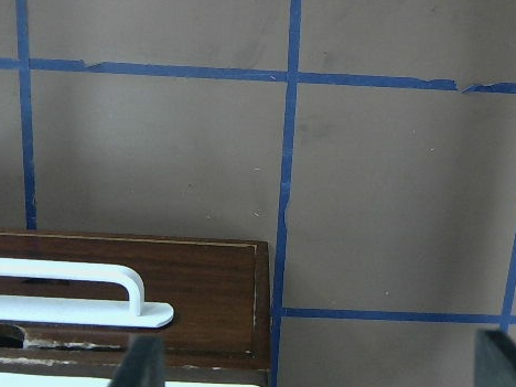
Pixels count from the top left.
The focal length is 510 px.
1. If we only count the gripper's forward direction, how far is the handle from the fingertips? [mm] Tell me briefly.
181 mm ahead.
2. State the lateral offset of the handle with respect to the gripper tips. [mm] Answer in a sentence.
I'd say 147 mm left.
